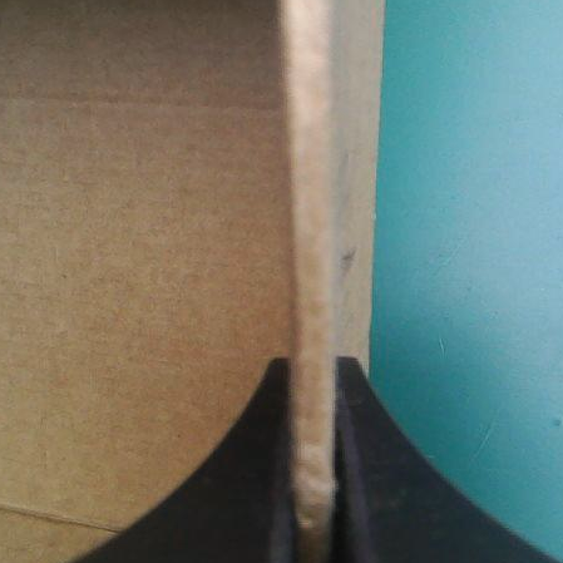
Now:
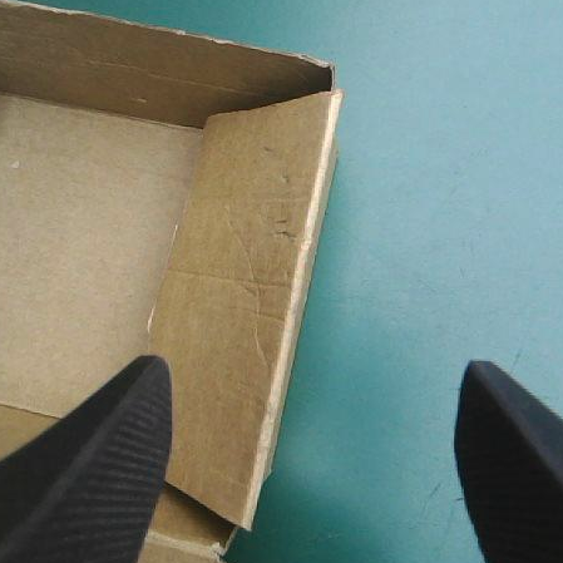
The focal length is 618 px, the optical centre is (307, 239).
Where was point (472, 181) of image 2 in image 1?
[452, 264]
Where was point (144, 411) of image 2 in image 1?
on the gripper
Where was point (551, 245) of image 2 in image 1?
[521, 324]
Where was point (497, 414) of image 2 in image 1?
on the gripper
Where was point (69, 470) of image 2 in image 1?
on the gripper
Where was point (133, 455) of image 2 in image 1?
on the gripper
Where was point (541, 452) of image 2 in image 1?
on the gripper
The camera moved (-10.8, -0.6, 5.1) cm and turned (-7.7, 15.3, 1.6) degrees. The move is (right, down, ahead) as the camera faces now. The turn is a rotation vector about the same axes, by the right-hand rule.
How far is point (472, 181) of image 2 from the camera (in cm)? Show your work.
Same point in image 1: (452, 264)
Lens distortion: small
Without the rotation = (452, 264) rotated by (7.7, -15.3, -1.6) degrees = (284, 179)
Shift in x = 284 − 472 = -188 px
Pixels from centre = 284 − 307 = -23 px
Depth = (focal length × move right − pixels from centre × move ahead) ÷ shift = (618 × (-10.8) − (-23) × 5.1) ÷ (-188) = (-6674.4 − (-117.3)) ÷ (-188) = -6557.1 ÷ (-188) = 34.9 cm
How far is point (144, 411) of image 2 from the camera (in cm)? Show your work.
Same point in image 1: it moves with the camera, so can't triangulate
Depth by eye ≈ 10.4 cm
